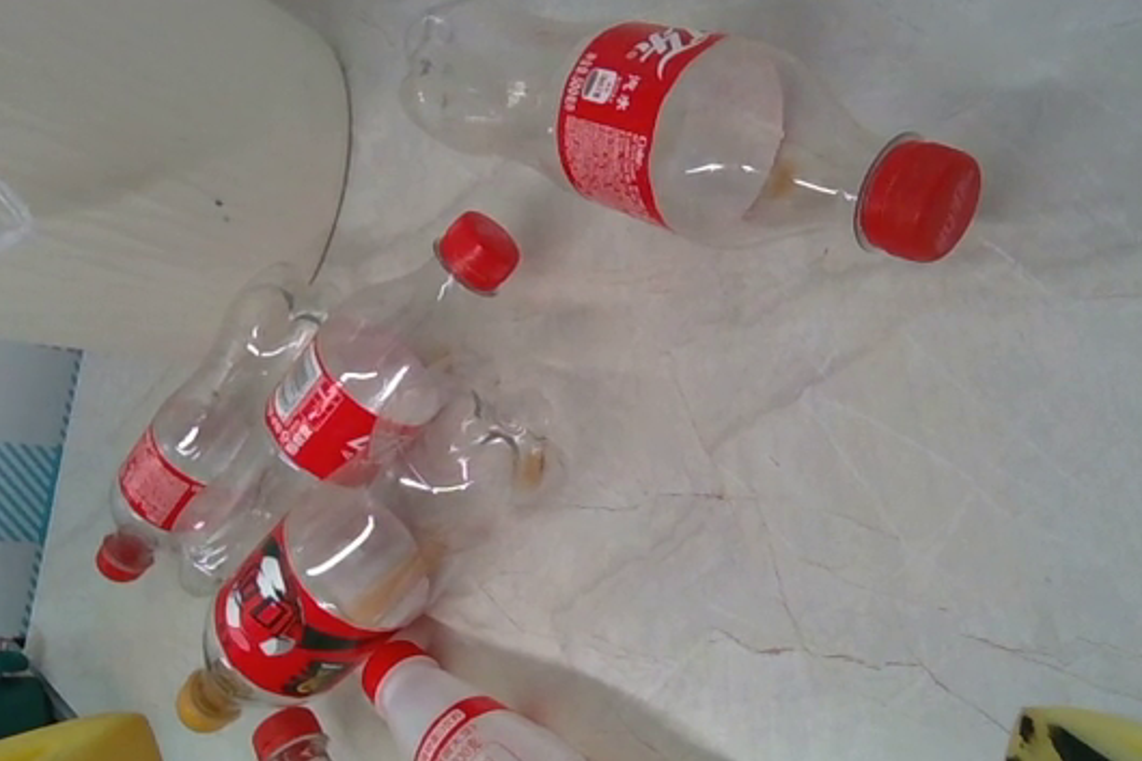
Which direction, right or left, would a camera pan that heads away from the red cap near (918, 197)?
left
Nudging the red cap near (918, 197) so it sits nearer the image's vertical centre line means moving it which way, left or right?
left
